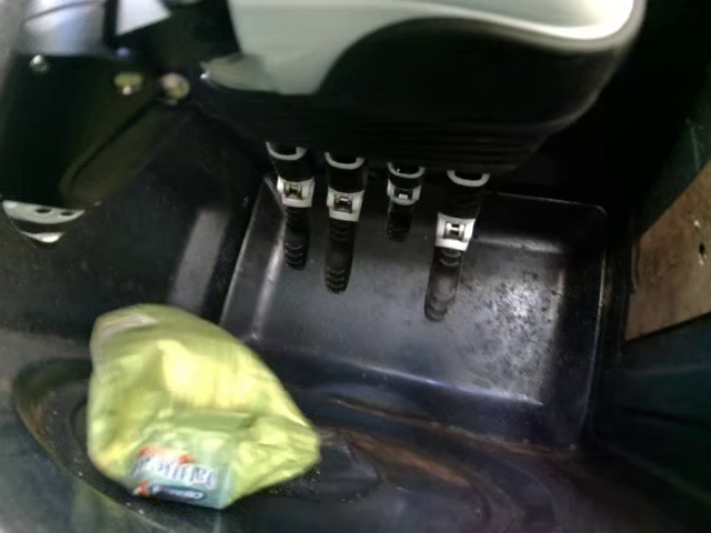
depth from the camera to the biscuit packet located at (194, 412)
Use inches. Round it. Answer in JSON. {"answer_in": 3}
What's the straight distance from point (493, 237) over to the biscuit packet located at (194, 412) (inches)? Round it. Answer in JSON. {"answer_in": 11}
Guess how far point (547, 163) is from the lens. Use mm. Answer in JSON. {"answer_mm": 253}
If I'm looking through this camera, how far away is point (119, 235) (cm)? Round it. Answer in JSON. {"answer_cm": 24}
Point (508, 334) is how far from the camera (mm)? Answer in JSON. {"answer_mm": 296}
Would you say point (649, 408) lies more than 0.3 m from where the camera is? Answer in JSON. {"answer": false}
